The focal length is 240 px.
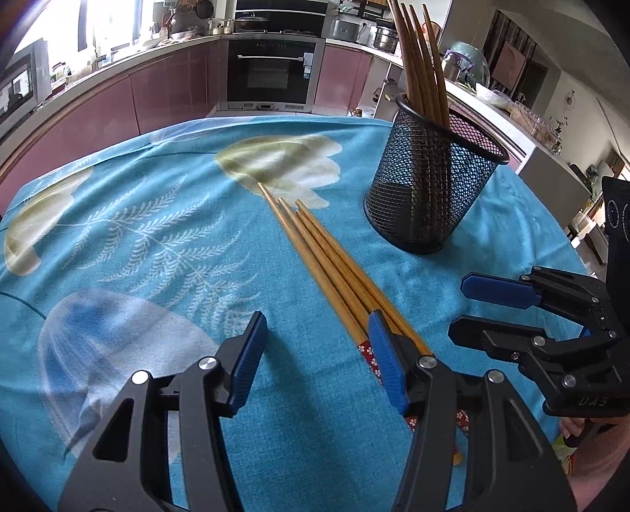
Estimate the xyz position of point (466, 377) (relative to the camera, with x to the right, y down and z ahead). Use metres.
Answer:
(0.056, 0.046, 0.069)

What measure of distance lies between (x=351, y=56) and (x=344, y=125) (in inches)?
80.55

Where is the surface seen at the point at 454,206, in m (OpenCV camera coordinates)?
(0.093, -0.033, 0.143)

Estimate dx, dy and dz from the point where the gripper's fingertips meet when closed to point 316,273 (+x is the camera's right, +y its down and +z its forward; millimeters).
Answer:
(0, -23, 20)

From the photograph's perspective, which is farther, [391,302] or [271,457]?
[391,302]

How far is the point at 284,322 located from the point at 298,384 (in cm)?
3.5

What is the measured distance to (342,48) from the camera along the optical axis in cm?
151.1

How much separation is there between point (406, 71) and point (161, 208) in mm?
214

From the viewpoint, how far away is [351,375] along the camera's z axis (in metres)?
0.117

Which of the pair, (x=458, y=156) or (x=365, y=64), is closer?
(x=458, y=156)

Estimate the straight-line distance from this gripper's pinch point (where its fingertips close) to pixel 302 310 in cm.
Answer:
1.0

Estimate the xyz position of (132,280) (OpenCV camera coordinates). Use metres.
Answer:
(-0.119, 0.017, 0.123)

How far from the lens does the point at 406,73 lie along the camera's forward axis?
0.131m

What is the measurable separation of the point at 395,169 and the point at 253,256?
4.37 inches

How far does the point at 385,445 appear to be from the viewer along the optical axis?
94 millimetres

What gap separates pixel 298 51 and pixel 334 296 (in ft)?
7.350

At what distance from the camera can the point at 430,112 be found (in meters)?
0.145

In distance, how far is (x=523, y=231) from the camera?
0.237m

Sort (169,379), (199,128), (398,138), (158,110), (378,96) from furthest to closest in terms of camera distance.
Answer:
1. (378,96)
2. (158,110)
3. (199,128)
4. (398,138)
5. (169,379)

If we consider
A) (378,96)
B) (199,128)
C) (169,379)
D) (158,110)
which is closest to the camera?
(169,379)

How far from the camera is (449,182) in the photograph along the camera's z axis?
13.0 centimetres

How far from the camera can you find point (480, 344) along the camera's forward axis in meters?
0.099

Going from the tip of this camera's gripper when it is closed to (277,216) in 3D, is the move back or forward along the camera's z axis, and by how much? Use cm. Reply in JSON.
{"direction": "forward", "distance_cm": 4.5}

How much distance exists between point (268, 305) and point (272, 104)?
2.350m

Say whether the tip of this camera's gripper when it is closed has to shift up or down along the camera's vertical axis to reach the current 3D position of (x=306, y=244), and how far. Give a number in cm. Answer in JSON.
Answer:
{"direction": "up", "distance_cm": 4.2}

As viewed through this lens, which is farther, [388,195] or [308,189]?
[308,189]

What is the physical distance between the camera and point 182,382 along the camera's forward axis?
6.2 cm
